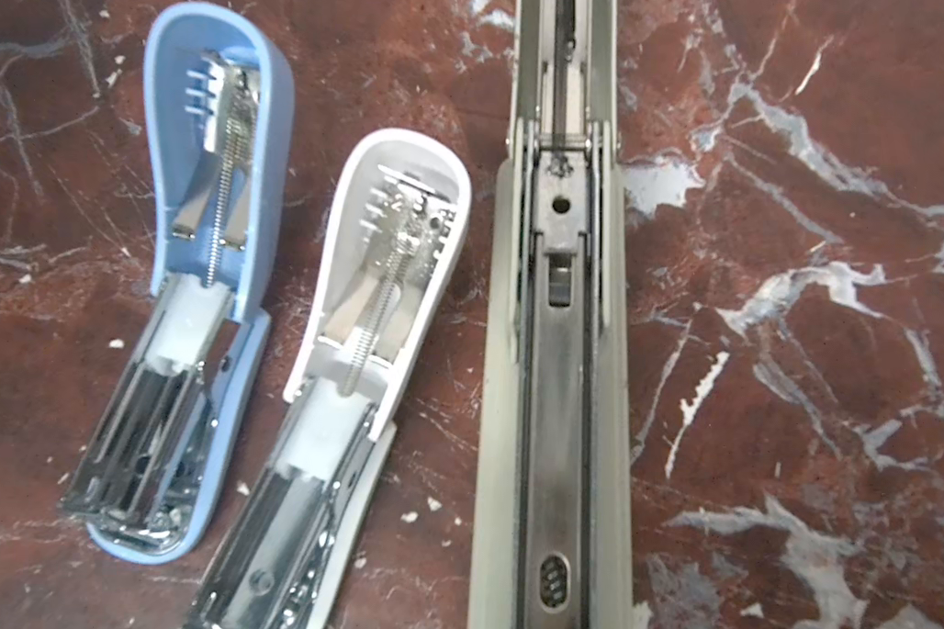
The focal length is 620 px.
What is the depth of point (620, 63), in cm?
17.0
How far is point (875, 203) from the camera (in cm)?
16.0
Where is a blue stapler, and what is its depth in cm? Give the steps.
Position in the image: (144, 487)
Opposite edges: (137, 562), (239, 16)
Apparent size = sqrt((239 - 137)^2 + (562 - 16)^2) = 555 px
Actual size: about 11.2 cm
Distance = focal length * actual size / apparent size = 620 * 11.2 / 555 = 12.5 cm
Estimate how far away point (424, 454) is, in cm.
14.9
